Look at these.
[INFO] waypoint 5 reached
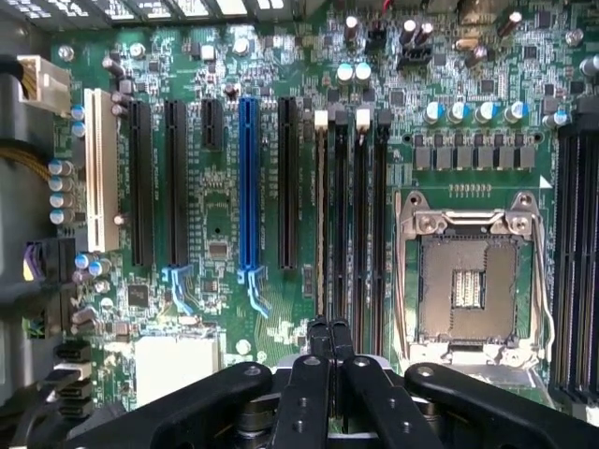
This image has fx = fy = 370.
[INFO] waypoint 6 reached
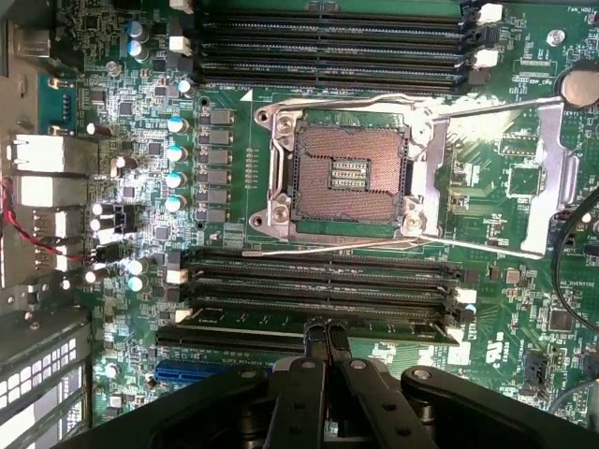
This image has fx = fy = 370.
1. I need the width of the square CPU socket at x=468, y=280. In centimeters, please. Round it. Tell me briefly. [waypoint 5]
About 5 cm, judging by the image.
